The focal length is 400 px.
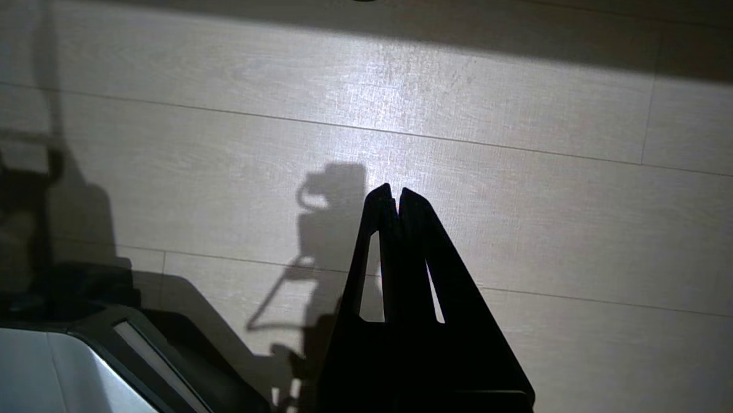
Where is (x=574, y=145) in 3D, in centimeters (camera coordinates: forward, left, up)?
(54.5, -28.4, 8.3)

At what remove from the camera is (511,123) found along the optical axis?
1.776ft

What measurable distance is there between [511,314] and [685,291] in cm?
25.3

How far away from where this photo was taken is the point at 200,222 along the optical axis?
21.18 inches

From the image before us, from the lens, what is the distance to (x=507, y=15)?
1.756 feet

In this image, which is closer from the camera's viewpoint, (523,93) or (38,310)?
(38,310)

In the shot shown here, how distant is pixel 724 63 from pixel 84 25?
0.863 meters

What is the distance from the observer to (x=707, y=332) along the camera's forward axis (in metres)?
0.562

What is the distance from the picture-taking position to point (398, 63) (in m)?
0.535

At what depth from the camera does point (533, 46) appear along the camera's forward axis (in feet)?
1.764

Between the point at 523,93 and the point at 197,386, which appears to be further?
the point at 523,93

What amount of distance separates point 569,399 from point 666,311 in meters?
0.187

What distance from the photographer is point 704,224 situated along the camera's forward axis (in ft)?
1.820

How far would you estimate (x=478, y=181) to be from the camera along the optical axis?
54.4 cm

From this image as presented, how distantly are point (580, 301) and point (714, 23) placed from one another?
419 mm

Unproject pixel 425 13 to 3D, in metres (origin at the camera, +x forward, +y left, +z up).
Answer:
(0.532, -0.077, 0.257)

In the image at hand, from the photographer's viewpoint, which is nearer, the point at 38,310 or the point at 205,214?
the point at 38,310

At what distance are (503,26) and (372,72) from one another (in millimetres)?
186

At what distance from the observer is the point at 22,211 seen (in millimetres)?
531

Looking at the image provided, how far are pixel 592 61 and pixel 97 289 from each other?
0.685m

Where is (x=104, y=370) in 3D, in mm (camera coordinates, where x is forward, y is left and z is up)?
(296, 199, -124)
